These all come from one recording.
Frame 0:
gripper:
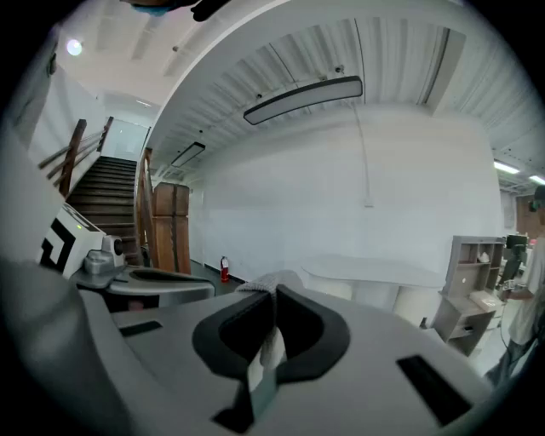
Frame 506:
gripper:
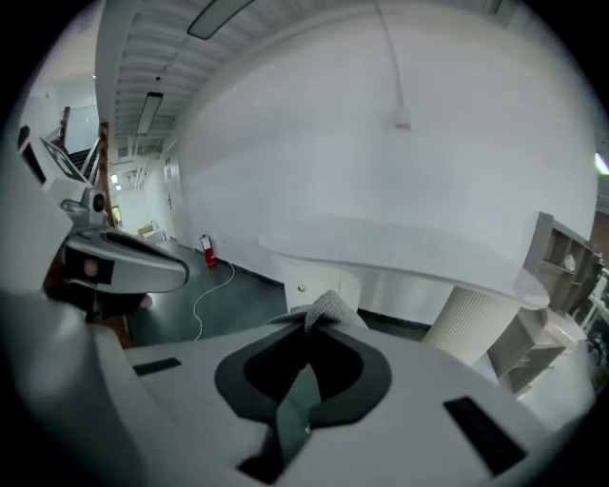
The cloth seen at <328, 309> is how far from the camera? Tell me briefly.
About 0.10m from the camera.
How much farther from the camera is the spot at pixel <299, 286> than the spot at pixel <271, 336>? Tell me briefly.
by 0.47m
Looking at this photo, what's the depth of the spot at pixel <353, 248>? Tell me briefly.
The spot at pixel <353, 248> sits about 0.44m away.
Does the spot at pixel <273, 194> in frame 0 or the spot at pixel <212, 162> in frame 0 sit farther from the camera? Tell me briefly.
The spot at pixel <212, 162> in frame 0, I'd say.
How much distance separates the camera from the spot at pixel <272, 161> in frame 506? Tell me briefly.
I'd say 1.03m.
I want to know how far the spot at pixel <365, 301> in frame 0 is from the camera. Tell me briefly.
Its depth is about 1.14m.
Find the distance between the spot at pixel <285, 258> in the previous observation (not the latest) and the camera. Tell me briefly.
Roughly 1.74m from the viewpoint.
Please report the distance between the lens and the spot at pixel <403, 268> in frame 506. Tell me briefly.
Roughly 0.32m.
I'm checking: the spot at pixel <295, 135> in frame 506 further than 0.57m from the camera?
Yes.
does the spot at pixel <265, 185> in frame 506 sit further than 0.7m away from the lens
Yes.
